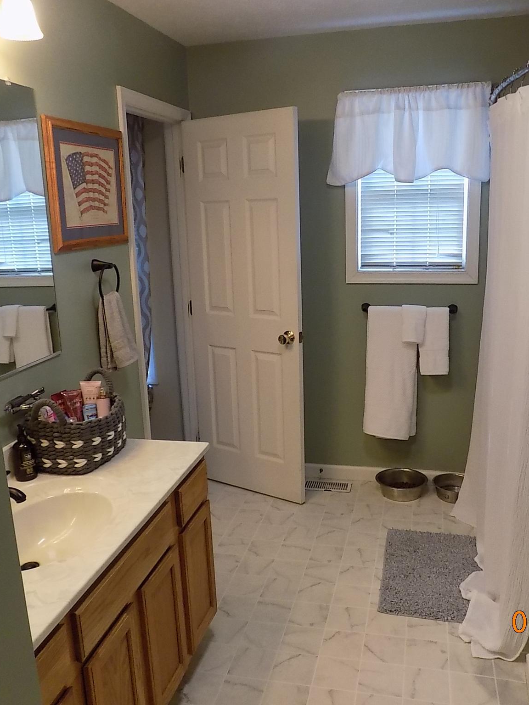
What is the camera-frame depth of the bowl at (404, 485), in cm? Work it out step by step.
Edge pixels: (375, 480), (427, 480)
Physical size across the line of sight: about 29.1 cm
Apparent size = 427 - 375 = 52 px
Focal length: about 630 px
Depth = focal length * physical size / apparent size = 630 * 29.1 / 52 = 352.6 cm
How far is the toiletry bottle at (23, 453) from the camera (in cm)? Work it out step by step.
Edge pixels: (19, 425), (28, 481)
Physical size across the line of sight: about 17.2 cm
Apparent size = sqrt((28 - 19)^2 + (481 - 425)^2) = 57 px
Depth = focal length * physical size / apparent size = 630 * 17.2 / 57 = 190.1 cm
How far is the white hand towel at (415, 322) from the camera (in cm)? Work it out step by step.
Edge pixels: (414, 305), (414, 343)
Physical size across the line of sight: about 20.1 cm
Apparent size = 343 - 305 = 38 px
Depth = focal length * physical size / apparent size = 630 * 20.1 / 38 = 333.2 cm
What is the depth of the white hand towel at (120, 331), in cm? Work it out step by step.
Edge pixels: (103, 296), (123, 368)
Physical size across the line of sight: about 30.1 cm
Apparent size = sqrt((123 - 103)^2 + (368 - 296)^2) = 75 px
Depth = focal length * physical size / apparent size = 630 * 30.1 / 75 = 252.8 cm
